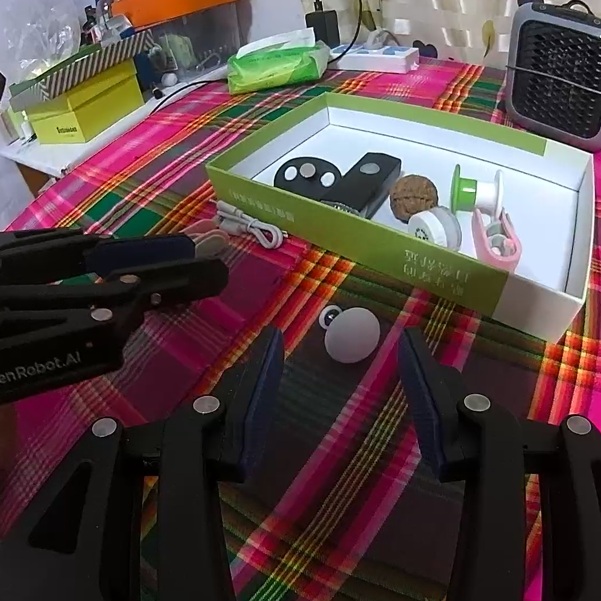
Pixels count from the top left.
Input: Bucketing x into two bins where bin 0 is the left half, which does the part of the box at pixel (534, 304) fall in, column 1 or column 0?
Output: Column 1
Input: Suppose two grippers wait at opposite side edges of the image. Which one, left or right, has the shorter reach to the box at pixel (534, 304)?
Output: Right
